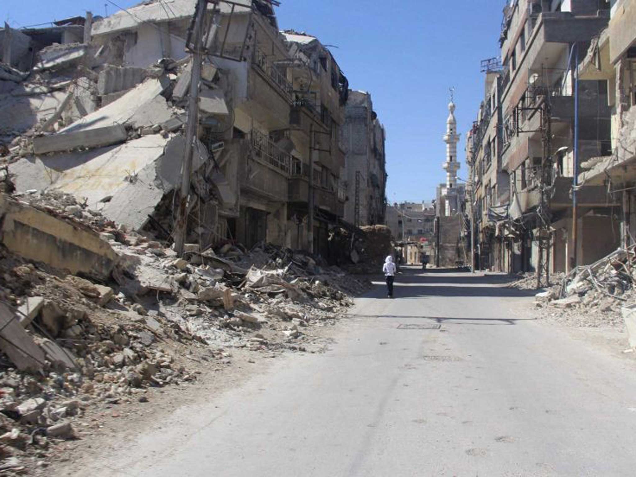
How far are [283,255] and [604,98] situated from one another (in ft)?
57.0

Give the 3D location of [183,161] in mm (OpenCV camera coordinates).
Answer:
(-3483, -1976, 16047)

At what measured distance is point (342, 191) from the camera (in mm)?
45688

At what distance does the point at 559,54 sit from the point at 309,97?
531 inches

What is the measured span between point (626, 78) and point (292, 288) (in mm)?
14942

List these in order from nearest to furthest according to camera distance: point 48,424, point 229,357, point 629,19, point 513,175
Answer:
point 48,424, point 229,357, point 629,19, point 513,175

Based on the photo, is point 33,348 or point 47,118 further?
point 47,118

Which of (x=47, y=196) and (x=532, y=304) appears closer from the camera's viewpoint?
(x=47, y=196)

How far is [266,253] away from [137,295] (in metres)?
11.8

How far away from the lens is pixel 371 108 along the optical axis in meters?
65.6

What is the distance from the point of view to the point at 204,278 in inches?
550

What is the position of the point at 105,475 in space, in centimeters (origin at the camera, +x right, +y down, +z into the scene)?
(-159, 178, 465)

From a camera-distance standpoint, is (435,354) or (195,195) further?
(195,195)

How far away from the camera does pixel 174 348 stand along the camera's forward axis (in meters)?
9.09

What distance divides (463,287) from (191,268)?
19.8 meters

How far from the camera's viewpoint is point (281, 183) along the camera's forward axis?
91.9 ft

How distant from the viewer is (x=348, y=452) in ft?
17.0

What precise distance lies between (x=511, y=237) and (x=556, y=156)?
1591 centimetres

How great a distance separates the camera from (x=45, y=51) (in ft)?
102

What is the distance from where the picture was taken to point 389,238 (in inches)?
1834

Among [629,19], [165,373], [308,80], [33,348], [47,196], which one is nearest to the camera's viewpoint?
[33,348]

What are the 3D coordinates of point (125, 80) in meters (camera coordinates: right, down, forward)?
(-7.49, -6.15, 24.16)

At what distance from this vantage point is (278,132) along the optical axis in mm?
29719
